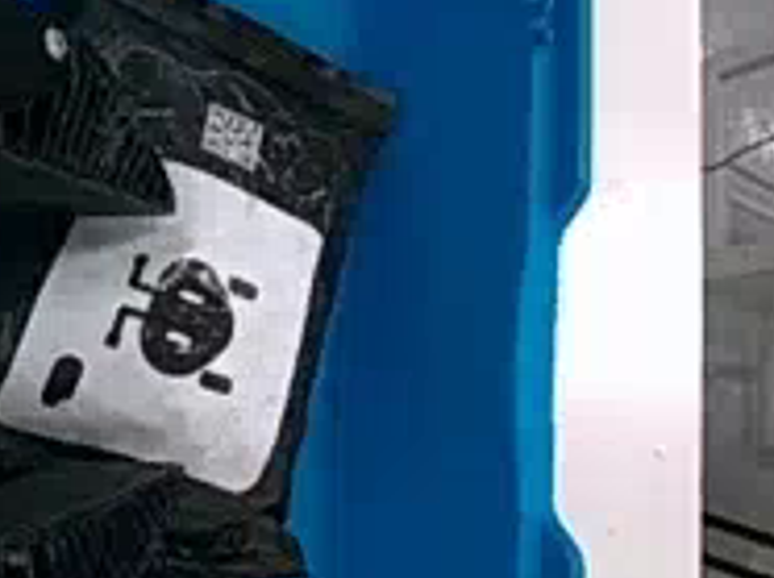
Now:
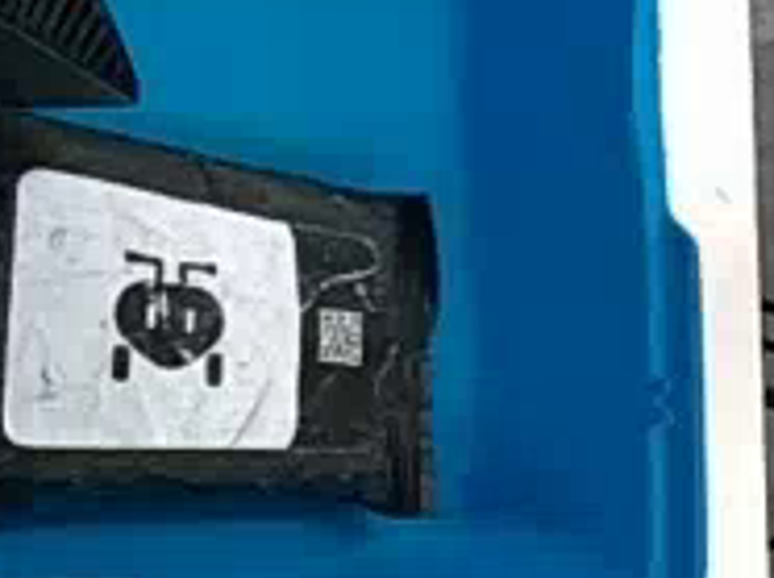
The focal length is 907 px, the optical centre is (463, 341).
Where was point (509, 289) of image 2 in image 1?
[366, 576]
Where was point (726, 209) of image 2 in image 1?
[655, 474]
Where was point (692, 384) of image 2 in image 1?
out of view
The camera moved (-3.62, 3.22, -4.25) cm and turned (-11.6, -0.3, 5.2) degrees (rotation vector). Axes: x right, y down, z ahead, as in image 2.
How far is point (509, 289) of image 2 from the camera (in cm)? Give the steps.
Same point in image 1: (366, 576)
Lens distortion: small
Without the rotation = (366, 576) rotated by (11.6, 0.3, -5.2) degrees = (387, 395)
Shift in x = 387 − 509 = -122 px
Pixels from centre = 387 − 463 = -76 px
Depth = (focal length × move right − pixels from centre × move ahead) / shift = (907 × (-3.62) − (-76) × (-4.25)) / (-122) = (-3283.34 − 323) / (-122) = -3606.34 / (-122) = 29.6 cm
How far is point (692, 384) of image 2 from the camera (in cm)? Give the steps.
Same point in image 1: out of view, so can't triangulate
Depth ≈ 26.7 cm
